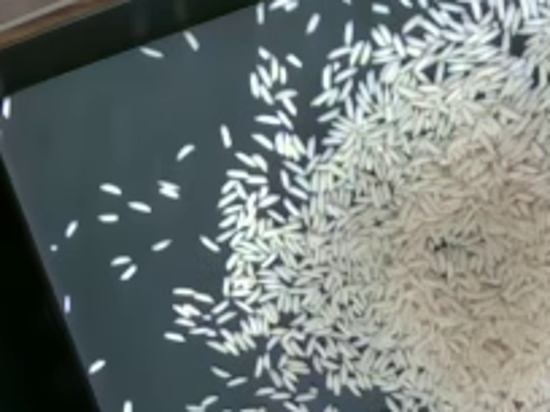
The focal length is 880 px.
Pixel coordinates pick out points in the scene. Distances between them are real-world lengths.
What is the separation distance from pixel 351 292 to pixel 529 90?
0.236ft

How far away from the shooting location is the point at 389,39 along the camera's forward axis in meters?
0.240

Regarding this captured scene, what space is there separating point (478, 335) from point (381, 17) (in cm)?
9.2

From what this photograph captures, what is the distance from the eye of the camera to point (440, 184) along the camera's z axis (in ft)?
0.804

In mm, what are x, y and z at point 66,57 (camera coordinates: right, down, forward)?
(-61, -42, 253)

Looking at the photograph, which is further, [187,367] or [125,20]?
[187,367]

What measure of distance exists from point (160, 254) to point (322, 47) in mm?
76

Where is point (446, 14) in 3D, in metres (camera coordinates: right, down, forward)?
(0.043, -0.048, 0.236)

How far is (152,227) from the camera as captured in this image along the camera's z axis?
26.1 cm

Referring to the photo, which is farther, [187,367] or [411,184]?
[187,367]

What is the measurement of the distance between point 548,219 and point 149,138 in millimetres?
112

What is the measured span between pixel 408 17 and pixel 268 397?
117 millimetres

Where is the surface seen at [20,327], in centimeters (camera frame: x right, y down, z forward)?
(-7.9, 3.7, 26.3)

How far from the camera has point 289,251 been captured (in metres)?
0.257

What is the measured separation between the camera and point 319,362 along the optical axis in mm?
263

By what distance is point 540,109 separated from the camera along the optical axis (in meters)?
0.238

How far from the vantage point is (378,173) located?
248 millimetres

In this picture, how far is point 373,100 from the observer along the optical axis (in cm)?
24.4

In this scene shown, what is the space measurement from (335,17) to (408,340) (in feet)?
0.305

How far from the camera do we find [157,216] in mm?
260
